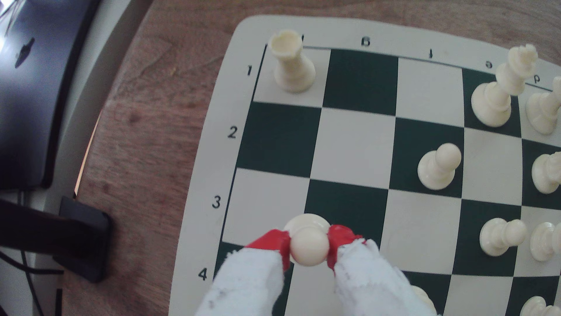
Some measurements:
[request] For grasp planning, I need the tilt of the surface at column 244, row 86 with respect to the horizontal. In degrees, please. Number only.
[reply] 2
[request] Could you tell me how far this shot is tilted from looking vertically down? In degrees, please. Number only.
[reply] 19
